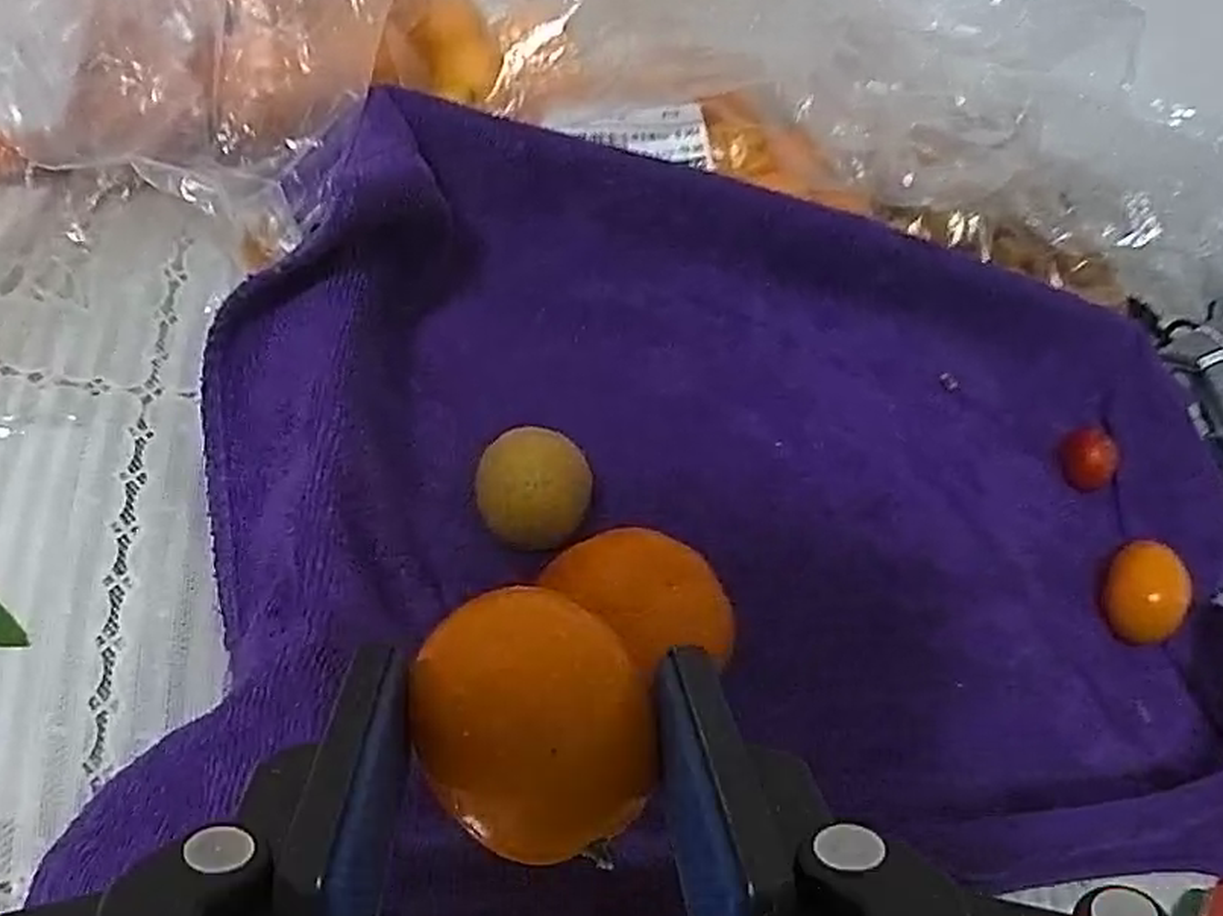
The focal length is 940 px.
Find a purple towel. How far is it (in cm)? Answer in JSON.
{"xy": [774, 325], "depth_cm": 30.0}
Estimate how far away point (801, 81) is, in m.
0.311
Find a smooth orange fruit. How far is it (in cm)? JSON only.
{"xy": [531, 749], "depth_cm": 10.4}
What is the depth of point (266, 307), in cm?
20.0
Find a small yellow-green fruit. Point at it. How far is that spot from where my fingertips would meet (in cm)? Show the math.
Where the fingertips would meet: at (528, 676), depth ≈ 13.1 cm
Small yellow-green fruit: at (534, 487), depth ≈ 20.3 cm
Ahead = object depth - fingertip depth = 20.3 - 13.1 = 7.2 cm
Right of the fingertips ≈ 0.1 cm
Down from the fingertips ≈ -2.3 cm
Distance = √(ahead² + right² + down²) = √(7.2² + 0.1² + (-2.3)²) = 7.6 cm
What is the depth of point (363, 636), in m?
0.159
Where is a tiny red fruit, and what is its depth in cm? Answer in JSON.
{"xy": [1088, 457], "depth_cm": 29.5}
